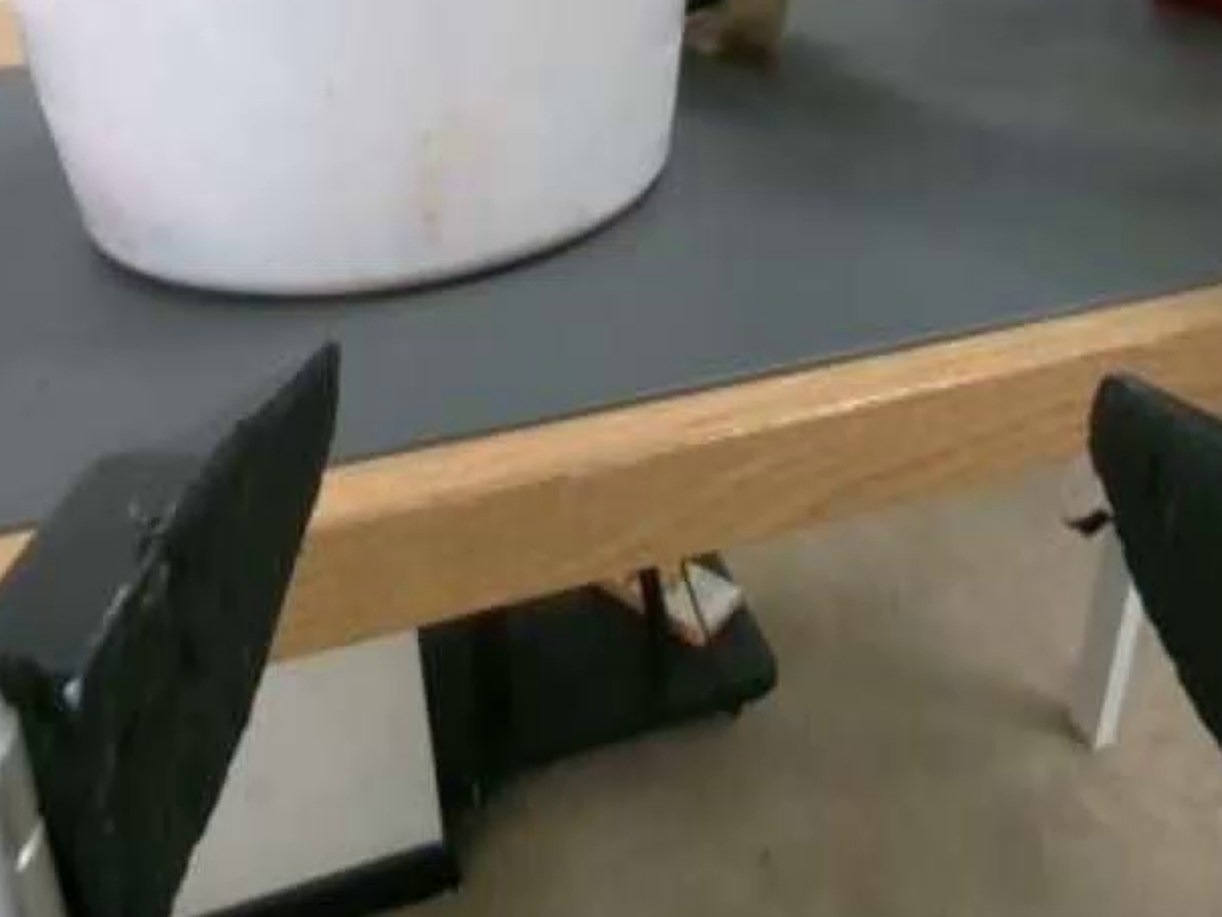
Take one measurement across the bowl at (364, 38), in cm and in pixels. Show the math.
Actual span: about 18.2 cm
Endpoints: (27, 56), (682, 22)
Span in the image = sqrt((682 - 27)^2 + (56 - 22)^2) = 656 px
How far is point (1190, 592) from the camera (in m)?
0.107
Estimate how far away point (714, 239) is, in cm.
30.0
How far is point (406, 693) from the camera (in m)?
1.035
